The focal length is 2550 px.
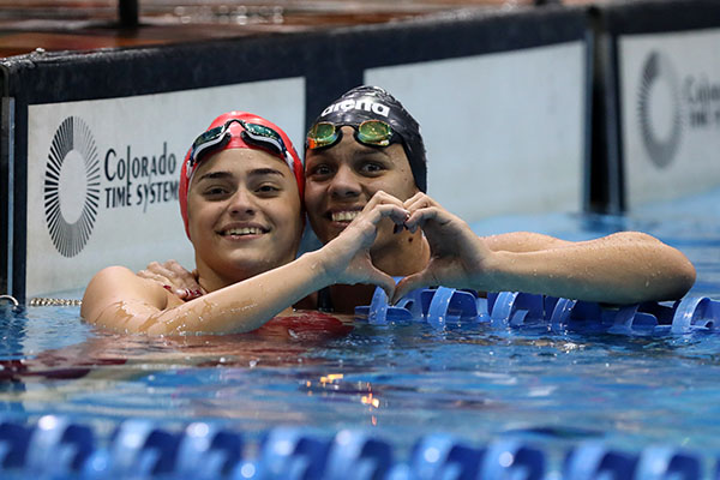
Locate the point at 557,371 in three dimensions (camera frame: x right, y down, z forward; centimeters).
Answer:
(49, 33, 638)

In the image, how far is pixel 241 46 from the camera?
37.2 ft

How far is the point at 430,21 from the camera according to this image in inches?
532

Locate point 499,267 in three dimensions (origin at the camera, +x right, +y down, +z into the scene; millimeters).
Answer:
(391, 75, 7133)

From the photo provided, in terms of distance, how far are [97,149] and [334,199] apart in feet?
7.71

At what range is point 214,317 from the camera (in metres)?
6.79

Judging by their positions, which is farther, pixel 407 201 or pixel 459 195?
pixel 459 195

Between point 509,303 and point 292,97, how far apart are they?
4.12 metres

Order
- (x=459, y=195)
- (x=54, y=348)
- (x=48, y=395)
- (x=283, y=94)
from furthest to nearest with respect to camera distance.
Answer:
(x=459, y=195) → (x=283, y=94) → (x=54, y=348) → (x=48, y=395)

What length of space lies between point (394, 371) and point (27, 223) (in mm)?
2801

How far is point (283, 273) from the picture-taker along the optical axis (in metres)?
6.72

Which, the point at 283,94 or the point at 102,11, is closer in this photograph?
the point at 283,94

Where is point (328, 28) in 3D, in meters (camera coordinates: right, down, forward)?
(-0.16, -1.05, 12.64)

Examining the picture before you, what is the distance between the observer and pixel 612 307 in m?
7.89

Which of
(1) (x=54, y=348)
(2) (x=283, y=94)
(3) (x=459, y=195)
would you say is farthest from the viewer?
(3) (x=459, y=195)

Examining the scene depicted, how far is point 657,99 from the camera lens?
663 inches

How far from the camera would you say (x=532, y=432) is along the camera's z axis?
514 cm

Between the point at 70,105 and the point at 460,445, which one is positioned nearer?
the point at 460,445

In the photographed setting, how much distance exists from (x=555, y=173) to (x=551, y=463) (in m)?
10.9

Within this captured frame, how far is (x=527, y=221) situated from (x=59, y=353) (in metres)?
8.14

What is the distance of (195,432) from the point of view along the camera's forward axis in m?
4.99

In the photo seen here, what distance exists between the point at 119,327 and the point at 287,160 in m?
0.91

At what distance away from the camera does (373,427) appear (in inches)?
204
